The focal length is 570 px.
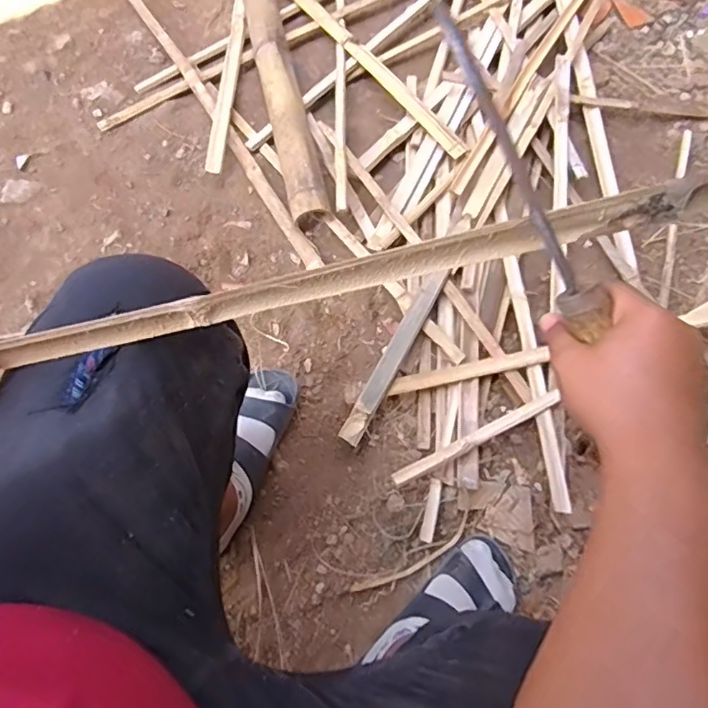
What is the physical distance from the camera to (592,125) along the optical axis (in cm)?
108.6

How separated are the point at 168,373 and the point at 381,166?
2.475ft

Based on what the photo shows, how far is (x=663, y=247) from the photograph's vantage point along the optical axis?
1001mm

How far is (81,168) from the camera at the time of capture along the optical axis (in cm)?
102.6

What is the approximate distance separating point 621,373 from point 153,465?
32.0 cm

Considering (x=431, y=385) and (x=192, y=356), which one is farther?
(x=431, y=385)

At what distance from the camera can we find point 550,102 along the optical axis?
102.5 cm

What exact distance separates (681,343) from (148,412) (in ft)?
1.150

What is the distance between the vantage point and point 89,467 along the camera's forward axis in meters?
0.395

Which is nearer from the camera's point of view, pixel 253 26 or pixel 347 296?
pixel 347 296

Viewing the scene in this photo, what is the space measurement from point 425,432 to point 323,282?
0.477m

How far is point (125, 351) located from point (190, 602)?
191mm

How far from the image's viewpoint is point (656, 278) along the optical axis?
976 mm

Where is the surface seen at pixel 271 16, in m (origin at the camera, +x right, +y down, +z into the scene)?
(-0.173, -0.705, 1.146)

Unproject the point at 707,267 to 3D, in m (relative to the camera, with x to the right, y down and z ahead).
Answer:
(0.598, -0.149, 0.999)

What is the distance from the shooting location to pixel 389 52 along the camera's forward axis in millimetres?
1148

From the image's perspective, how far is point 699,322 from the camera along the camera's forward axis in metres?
0.901

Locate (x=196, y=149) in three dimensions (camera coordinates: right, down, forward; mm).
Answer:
(-297, -387, 1046)

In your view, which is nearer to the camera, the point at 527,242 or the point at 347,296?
the point at 527,242

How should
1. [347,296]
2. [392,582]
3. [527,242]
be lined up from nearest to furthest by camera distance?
[527,242] < [392,582] < [347,296]

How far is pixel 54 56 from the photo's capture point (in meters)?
1.149

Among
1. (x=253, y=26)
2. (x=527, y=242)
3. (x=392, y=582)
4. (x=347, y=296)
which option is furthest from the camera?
(x=253, y=26)

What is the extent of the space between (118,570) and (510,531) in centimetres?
54.6
